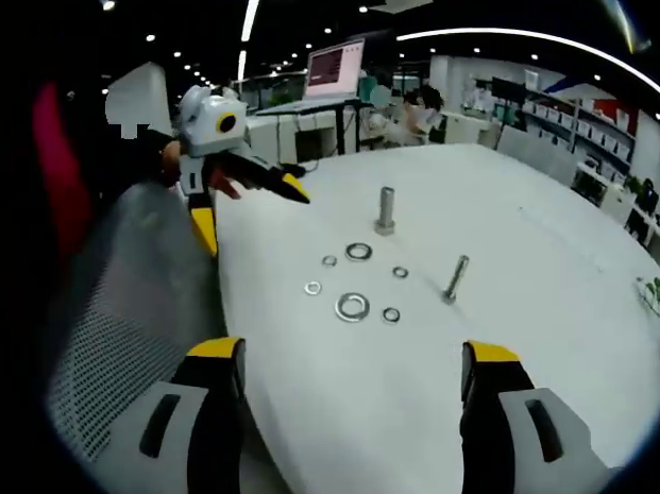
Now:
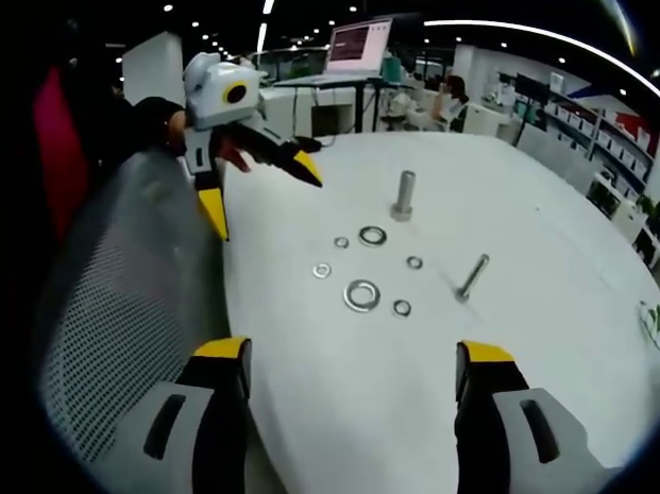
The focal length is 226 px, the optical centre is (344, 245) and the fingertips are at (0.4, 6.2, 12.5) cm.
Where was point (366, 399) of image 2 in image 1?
[362, 406]
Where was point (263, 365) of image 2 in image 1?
[263, 382]
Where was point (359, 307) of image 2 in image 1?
[350, 318]
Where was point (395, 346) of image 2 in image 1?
[387, 352]
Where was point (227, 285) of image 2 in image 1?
[225, 304]
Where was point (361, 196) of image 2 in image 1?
[346, 215]
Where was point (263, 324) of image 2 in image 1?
[260, 340]
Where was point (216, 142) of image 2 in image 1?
[208, 170]
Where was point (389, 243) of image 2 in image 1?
[375, 257]
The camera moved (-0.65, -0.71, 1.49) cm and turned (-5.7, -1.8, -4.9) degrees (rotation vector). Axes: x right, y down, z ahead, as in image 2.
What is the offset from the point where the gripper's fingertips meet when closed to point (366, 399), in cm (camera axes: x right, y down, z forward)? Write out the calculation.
Match in image 1: (362, 406)
Lens distortion: large, but it has little effect on this depth
Without the rotation = (362, 406) rotated by (5.7, 1.8, 4.9) degrees = (356, 376)
Shift in y = 376 − 399 = -23 px
Pixels from centre = 376 − 245 = 131 px
Depth = (focal length × move down − pixels from centre × move ahead) / shift = (226 × (-0.71) − 131 × 1.49) / (-23) = (-160.46 − 195.19) / (-23) = -355.65 / (-23) = 15.5 cm
Right of the camera ≈ 1.8 cm
Down from the camera ≈ 12.8 cm
From the fingertips = (right, down, depth) − fingertips = (1.8, 12.8, 15.5) − (0.4, 6.2, 12.5) = (1.4, 6.6, 3.0) cm
If I closed now, would that point be between the fingertips? no
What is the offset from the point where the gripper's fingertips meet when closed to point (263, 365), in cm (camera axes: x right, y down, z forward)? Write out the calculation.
Match in image 1: (263, 382)
Lens distortion: too large to triangulate
Depth ≈ 16.1 cm
Right of the camera ≈ -6.8 cm
Down from the camera ≈ 10.1 cm
From the fingertips = (right, down, depth) − fingertips = (-6.8, 10.1, 16.1) − (0.4, 6.2, 12.5) = (-7.2, 3.9, 3.6) cm
If I closed now, would that point be between the fingertips? no
